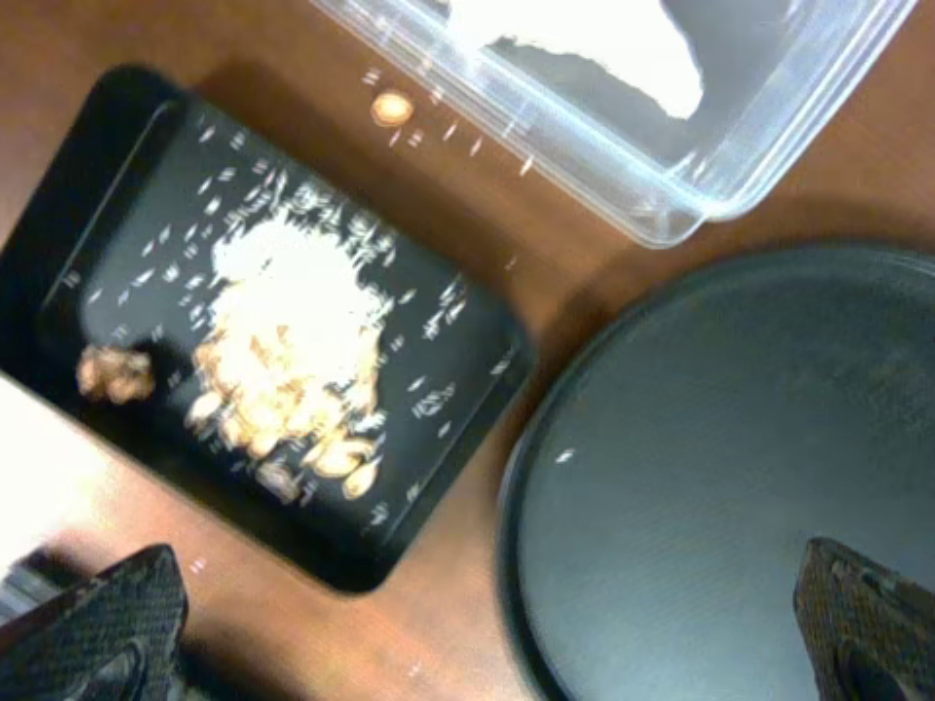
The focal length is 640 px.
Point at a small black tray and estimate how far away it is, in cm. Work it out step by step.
Location: (164, 174)
Endpoints: (37, 193), (458, 470)
Apparent span = √((458 - 37)² + (470 - 193)²) = 504 px
True span ≈ 27.3 cm
Depth = focal length · true span / apparent span = 640 · 27.3 / 504 = 34.7 cm
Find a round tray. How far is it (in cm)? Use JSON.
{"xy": [834, 396], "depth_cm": 37.1}
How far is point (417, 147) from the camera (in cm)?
36.4
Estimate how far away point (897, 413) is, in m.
0.37
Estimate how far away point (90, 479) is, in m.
0.39
